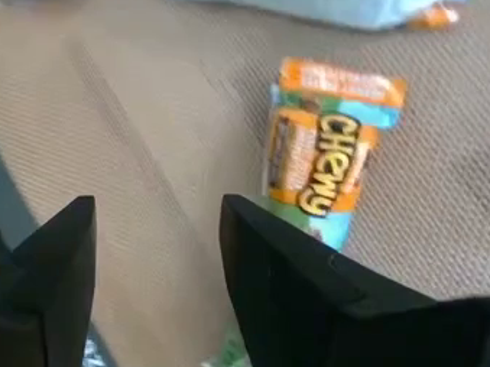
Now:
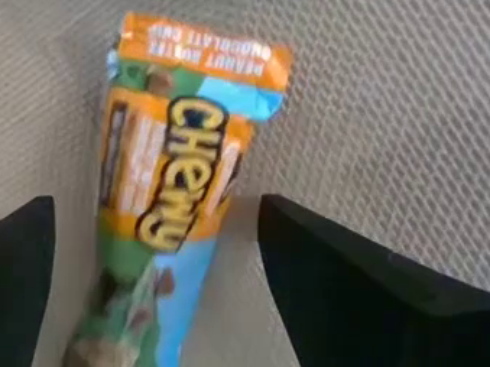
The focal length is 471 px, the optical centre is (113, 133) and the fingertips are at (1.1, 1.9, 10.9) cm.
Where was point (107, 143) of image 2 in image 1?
[274, 144]
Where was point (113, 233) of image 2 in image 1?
[280, 203]
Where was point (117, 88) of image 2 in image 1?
[280, 108]
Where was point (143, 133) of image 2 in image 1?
[300, 137]
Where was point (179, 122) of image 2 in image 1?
[325, 129]
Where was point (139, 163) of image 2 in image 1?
[298, 157]
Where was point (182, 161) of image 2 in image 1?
[329, 154]
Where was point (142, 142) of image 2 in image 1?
[300, 143]
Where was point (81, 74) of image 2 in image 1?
[246, 100]
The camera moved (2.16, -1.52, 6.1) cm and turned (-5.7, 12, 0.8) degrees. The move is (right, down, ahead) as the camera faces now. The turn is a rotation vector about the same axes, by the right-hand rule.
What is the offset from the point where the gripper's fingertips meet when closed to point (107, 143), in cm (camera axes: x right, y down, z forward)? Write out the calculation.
Same point in image 1: (274, 144)
Lens distortion: small
Corrected for the turn = (274, 144) rotated by (5.7, -12, -0.8) degrees = (170, 96)
Parallax in x = 170 - 107 = 63 px
Pixels from centre = 170 - 113 = 57 px
Depth = (focal length · move right - pixels from centre · move ahead) / parallax = (471 · 2.16 - 57 · 6.1) / 63 = (1017.36 - 347.7) / 63 = 669.66 / 63 = 10.6 cm
Right of the camera = (x - centre x) · depth / focal length = (107 - 113) · 10.6 / 471 = -0.1 cm
Down from the camera = (y - centre y) · depth / focal length = (143 - 133) · 10.6 / 471 = 0.2 cm
Offset = (right, down, depth) - fingertips = (-0.1, 0.2, 10.6) - (1.1, 1.9, 10.9) = (-1.2, -1.7, -0.3) cm
Would the fingertips close on that exact spot? maybe
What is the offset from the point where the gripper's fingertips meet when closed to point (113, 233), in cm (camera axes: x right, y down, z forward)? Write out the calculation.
Same point in image 1: (280, 203)
Lens distortion: small
Corrected for the turn = (280, 203) rotated by (5.7, -12, -0.8) degrees = (175, 152)
Parallax in y = 152 - 233 = -81 px
Pixels from centre = 152 - 133 = 19 px
Depth = (focal length · move down - pixels from centre · move ahead) / parallax = (471 · (-1.52) - 19 · 6.1) / (-81) = (-715.92 - 115.9) / (-81) = -831.82 / (-81) = 10.3 cm
Right of the camera = (x - centre x) · depth / focal length = (113 - 113) · 10.3 / 471 = 0.0 cm
Down from the camera = (y - centre y) · depth / focal length = (233 - 133) · 10.3 / 471 = 2.2 cm
Offset = (right, down, depth) - fingertips = (0.0, 2.2, 10.3) - (1.1, 1.9, 10.9) = (-1.1, 0.3, -0.6) cm
Would the fingertips close on that exact spot? yes
